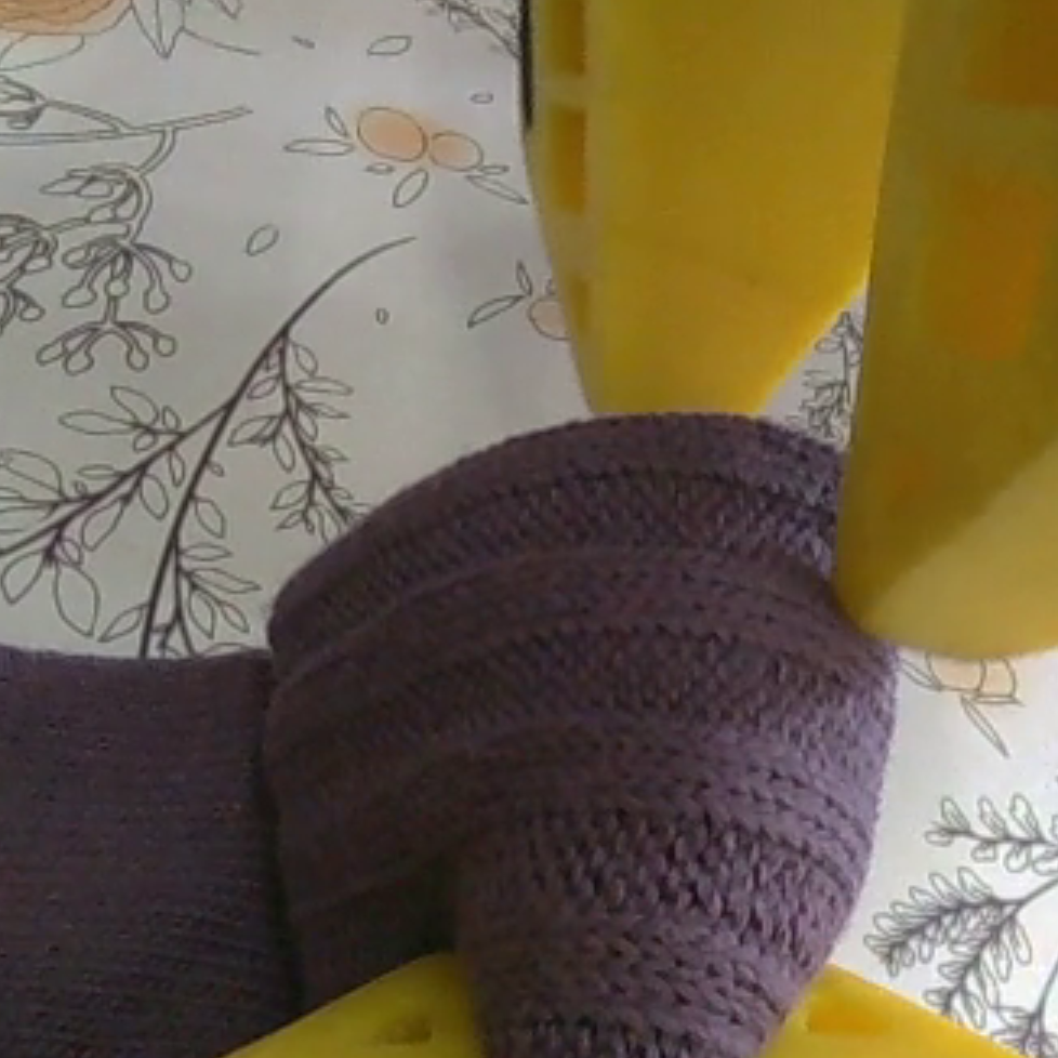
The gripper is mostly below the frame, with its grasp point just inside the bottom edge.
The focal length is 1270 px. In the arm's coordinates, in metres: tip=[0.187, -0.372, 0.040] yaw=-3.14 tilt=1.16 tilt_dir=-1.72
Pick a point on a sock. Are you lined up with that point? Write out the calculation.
Sock: pixel (582, 715)
Spot straight below the gripper: (613, 1032)
Error right in the image ~ -0.010 m
Error up in the image ~ 0.011 m
Image right, in the arm's axes = (cos(yaw), sin(yaw)) = (cos(-3.14), sin(-3.14)) = (-1.000, -0.002)
Image up, in the arm's axes = (-sin(yaw), cos(yaw)) = (0.002, -1.000)
Move = error right * image right + error up * image up = -0.010 * (-1.000, -0.002) + 0.011 * (0.002, -1.000) = (0.010, -0.011) m
Goal = tip + move = (0.187, -0.372) + (0.010, -0.011) = (0.197, -0.383) m
Distance to move = sqrt(0.010**2 + (-0.011)**2) = 0.015 m
Lined up (within 0.02 m)? 0.015 < 0.02, so yes
